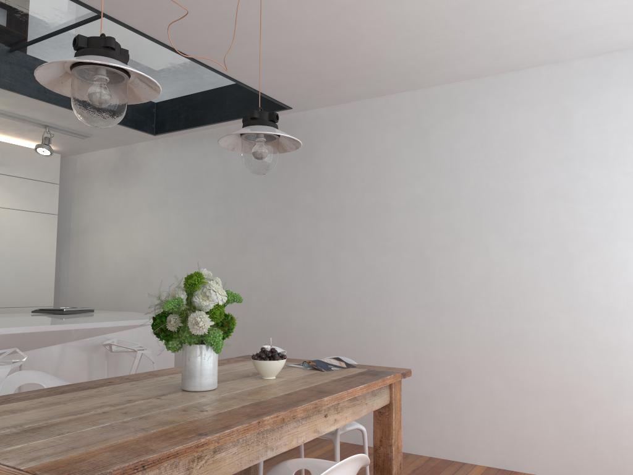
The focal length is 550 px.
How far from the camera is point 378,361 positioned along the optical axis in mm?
3862

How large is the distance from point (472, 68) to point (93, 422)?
3017 millimetres

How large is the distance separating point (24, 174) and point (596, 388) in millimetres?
5085

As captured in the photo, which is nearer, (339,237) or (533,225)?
(533,225)

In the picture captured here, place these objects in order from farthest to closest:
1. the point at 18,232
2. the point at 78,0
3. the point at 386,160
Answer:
the point at 18,232
the point at 386,160
the point at 78,0

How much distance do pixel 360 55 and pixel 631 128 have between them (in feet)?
5.34

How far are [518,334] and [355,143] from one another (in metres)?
1.76

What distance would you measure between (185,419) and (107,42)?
1155 millimetres

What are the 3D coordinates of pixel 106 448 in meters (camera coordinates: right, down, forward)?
(-0.49, 0.49, 1.28)

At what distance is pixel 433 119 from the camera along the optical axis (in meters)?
3.80

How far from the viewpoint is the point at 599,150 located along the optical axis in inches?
128

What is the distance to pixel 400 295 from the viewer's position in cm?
382

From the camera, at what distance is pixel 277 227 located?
4406 millimetres

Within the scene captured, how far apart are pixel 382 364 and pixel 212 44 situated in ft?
7.78

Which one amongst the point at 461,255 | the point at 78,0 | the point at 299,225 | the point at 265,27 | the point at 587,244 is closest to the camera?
the point at 78,0

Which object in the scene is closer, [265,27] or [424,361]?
[265,27]

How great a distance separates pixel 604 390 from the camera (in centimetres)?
313

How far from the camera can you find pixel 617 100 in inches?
126

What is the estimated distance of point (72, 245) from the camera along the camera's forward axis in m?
5.77

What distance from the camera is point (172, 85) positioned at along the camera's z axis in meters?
4.65

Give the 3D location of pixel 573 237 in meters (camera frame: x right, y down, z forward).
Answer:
(1.54, 0.00, 3.28)

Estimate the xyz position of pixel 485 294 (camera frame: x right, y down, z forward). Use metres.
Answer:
(1.08, 0.36, 3.52)
